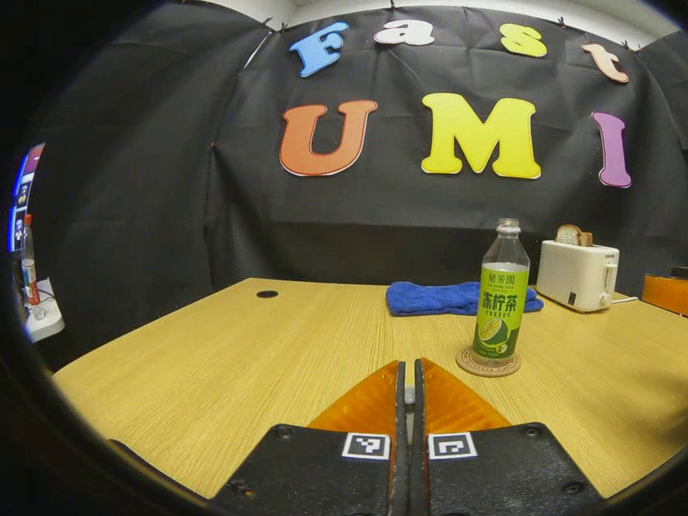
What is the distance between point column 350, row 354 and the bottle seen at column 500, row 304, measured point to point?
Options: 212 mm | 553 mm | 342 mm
212 mm
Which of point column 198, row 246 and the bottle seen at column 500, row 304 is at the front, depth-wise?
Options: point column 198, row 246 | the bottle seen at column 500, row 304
the bottle seen at column 500, row 304
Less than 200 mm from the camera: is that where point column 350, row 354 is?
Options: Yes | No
No
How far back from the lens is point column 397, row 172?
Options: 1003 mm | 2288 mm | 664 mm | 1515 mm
664 mm
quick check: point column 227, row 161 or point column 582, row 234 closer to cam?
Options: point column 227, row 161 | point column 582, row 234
point column 582, row 234
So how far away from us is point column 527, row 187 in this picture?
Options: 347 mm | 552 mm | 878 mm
552 mm
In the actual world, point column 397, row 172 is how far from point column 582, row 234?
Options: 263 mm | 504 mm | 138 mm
504 mm
